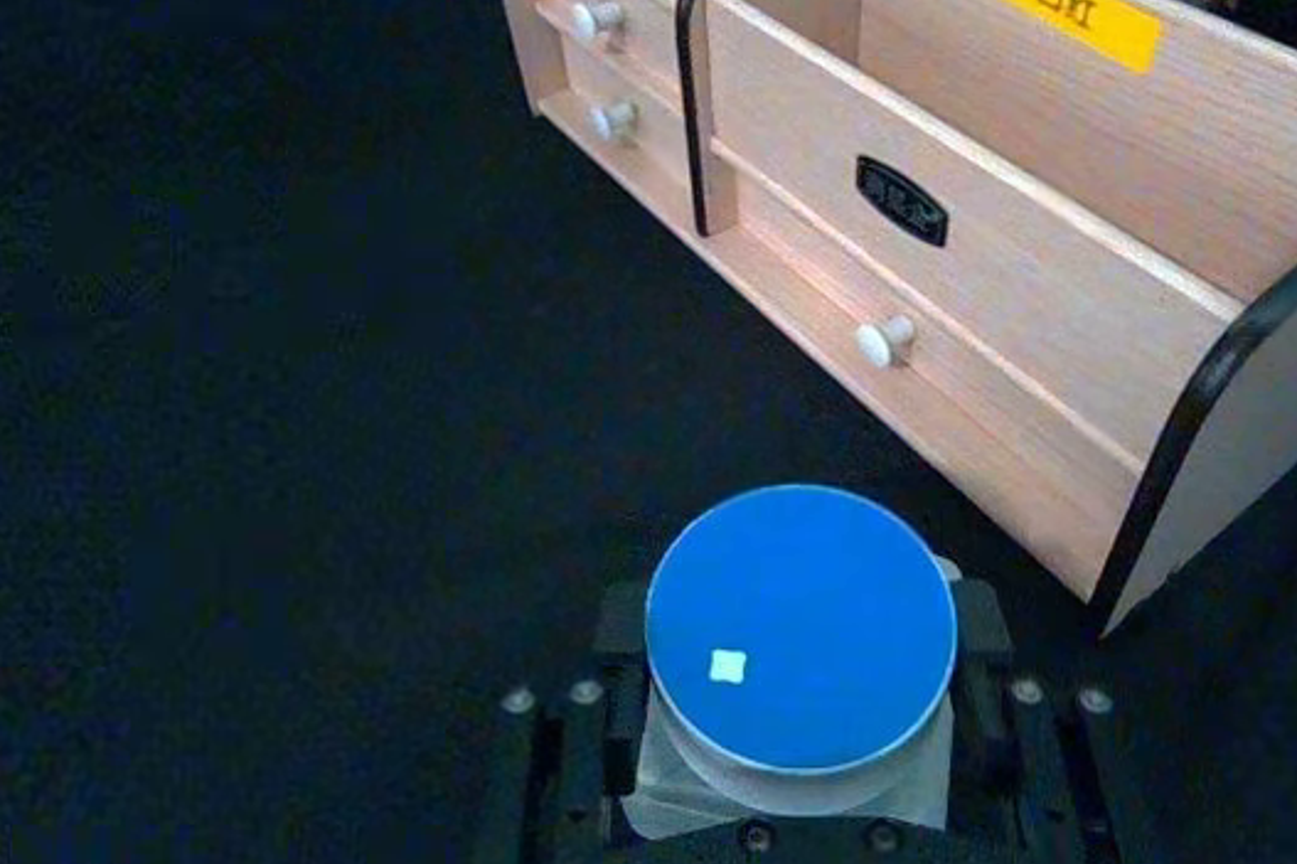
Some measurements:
Please work out how wide the blue lid is.
Options: 3.4 inches | 1.8 inches
1.8 inches
So how far away from us is the yellow label at column 1074, row 6 in this picture?
Options: 9.0 inches | 15.2 inches
9.0 inches
What's the straight distance from the blue lid at column 801, row 619 over to the yellow label at column 1074, row 6?
Options: 3.4 inches | 6.4 inches
6.4 inches
